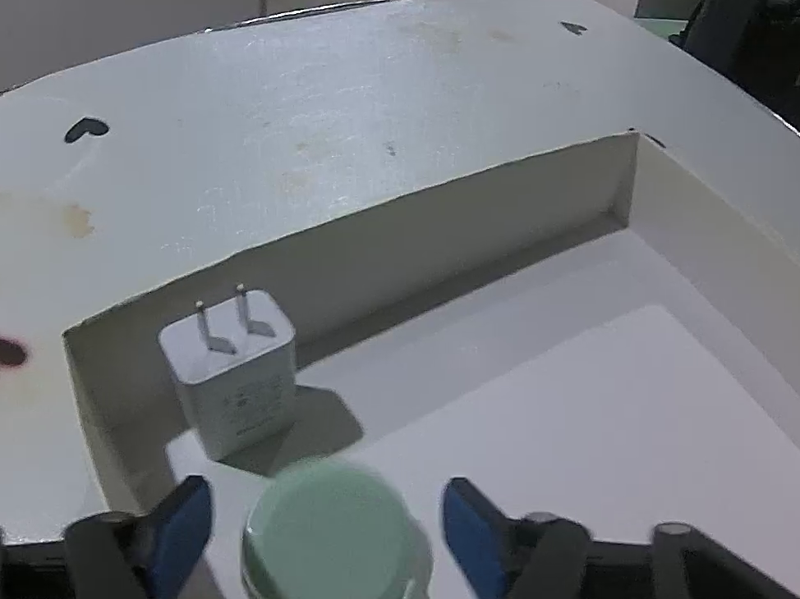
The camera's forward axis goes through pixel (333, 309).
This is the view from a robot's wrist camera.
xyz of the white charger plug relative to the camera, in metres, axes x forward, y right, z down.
(0.170, -0.027, 0.003)
